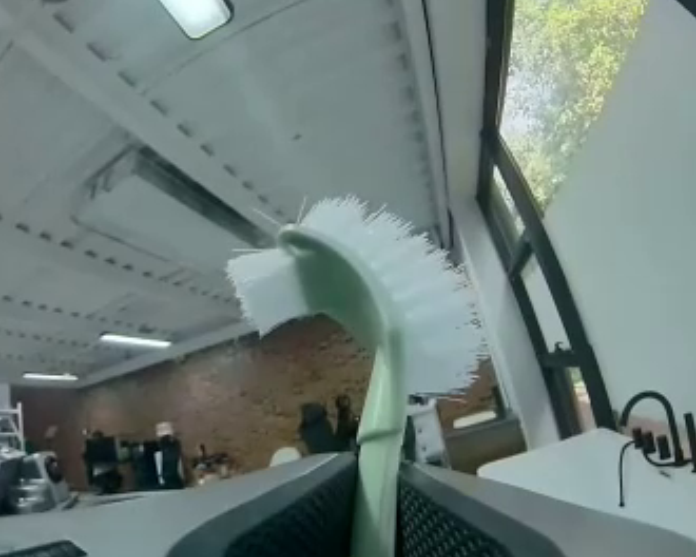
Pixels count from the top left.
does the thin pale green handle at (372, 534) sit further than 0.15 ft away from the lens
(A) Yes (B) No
A
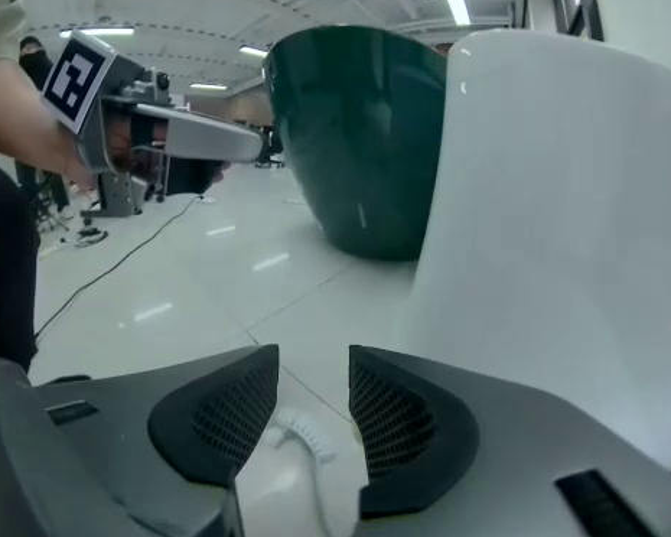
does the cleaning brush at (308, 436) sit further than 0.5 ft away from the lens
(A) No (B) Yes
B
